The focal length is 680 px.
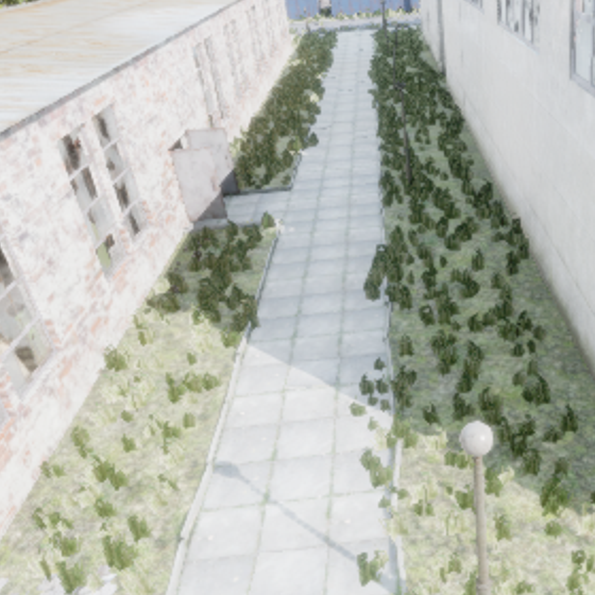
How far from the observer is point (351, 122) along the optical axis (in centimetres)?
3157

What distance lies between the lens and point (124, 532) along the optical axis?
10745mm

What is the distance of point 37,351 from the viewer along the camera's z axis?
1395cm

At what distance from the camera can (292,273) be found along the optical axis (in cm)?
1806

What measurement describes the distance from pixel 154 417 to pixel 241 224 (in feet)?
30.6

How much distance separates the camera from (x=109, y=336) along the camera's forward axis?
51.8ft

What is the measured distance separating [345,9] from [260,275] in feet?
192

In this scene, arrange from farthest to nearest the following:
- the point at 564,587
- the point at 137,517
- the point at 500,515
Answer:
the point at 137,517 → the point at 500,515 → the point at 564,587

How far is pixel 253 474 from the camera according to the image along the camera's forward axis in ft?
37.1

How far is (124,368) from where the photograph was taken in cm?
1512

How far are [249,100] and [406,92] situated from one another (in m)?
8.11

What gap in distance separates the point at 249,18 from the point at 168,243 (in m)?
21.6

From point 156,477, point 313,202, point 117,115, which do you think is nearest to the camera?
point 156,477

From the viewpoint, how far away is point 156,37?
72.1ft

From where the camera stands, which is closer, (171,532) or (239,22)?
(171,532)

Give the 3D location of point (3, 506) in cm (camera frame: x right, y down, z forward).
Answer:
(-429, 322, 1135)

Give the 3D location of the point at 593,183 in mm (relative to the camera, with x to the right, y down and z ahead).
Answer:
(4941, -1913, 10716)

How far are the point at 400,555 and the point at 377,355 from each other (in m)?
5.39

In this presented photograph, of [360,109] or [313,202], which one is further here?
[360,109]

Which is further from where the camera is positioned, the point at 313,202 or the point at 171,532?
the point at 313,202

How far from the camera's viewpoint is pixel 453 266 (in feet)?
55.4

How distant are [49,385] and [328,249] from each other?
27.4ft

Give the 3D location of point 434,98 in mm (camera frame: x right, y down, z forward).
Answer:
(6987, -9834, 33908)
